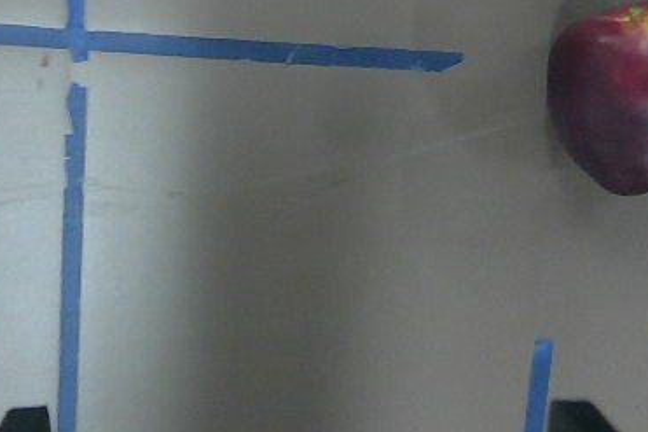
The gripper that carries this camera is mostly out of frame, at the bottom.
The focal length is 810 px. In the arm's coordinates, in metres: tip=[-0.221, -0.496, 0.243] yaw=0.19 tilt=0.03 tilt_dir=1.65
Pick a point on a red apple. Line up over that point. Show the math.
Red apple: pixel (643, 81)
Where the gripper would land: (259, 205)
Gap right in the picture ≈ 0.154 m
Gap up in the picture ≈ 0.060 m
Picture right, in the arm's axes = (cos(yaw), sin(yaw)) = (cos(0.19), sin(0.19)) = (0.982, 0.189)
Picture up, in the arm's axes = (-sin(yaw), cos(yaw)) = (-0.189, 0.982)
Move = gap right * picture right + gap up * picture up = 0.154 * (0.982, 0.189) + 0.060 * (-0.189, 0.982) = (0.140, 0.088) m
Goal = tip + move = (-0.221, -0.496) + (0.140, 0.088) = (-0.081, -0.408) m
Length of the move = sqrt(0.140^2 + 0.088^2) = 0.165 m
Lined up to begin with (within 0.02 m)? 0.165 >= 0.02, so no
